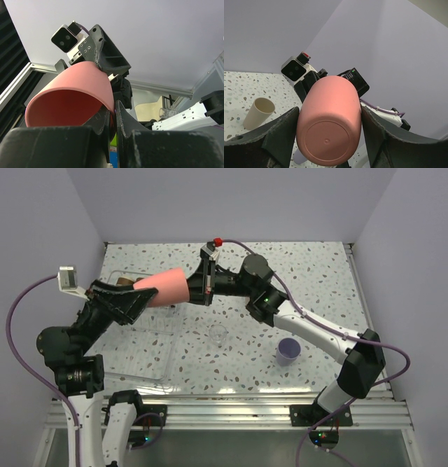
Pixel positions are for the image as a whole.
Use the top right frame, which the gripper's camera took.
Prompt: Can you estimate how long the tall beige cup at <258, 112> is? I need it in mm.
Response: Around 147 mm long.

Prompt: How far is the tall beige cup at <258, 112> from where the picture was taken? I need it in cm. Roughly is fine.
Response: Roughly 51 cm.

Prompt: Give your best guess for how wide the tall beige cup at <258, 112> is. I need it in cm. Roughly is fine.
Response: 7 cm or so.

